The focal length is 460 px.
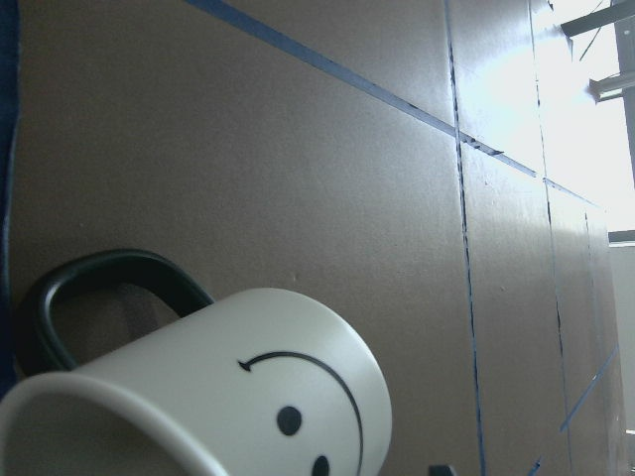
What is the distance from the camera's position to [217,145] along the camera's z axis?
8.90 inches

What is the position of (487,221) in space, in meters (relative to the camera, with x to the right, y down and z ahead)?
(0.189, -0.020, 0.511)

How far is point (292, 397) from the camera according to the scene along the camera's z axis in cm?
12.2

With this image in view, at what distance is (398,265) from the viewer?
0.355m

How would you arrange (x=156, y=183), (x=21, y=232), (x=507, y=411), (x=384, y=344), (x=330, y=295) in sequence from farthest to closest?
1. (x=507, y=411)
2. (x=384, y=344)
3. (x=330, y=295)
4. (x=156, y=183)
5. (x=21, y=232)

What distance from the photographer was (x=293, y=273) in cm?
26.0

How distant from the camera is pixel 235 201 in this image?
0.231 meters

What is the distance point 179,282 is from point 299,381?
0.079 m

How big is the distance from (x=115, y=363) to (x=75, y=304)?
69 millimetres

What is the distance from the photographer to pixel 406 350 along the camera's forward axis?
35.3cm

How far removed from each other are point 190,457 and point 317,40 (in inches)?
10.41

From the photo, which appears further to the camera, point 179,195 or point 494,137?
point 494,137

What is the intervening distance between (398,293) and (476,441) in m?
0.200

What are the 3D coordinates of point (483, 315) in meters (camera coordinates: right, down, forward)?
(0.172, 0.079, 0.477)

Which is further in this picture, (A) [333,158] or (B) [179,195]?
(A) [333,158]

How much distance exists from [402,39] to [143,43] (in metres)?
0.258

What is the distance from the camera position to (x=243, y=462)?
0.335 feet

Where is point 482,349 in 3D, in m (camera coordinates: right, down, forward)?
(0.167, 0.111, 0.467)

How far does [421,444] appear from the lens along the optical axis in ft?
1.173

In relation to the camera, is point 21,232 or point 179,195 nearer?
point 21,232

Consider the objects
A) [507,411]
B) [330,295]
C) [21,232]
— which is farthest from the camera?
[507,411]

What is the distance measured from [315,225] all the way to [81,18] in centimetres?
15.5

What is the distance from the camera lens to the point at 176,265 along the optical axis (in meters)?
0.184
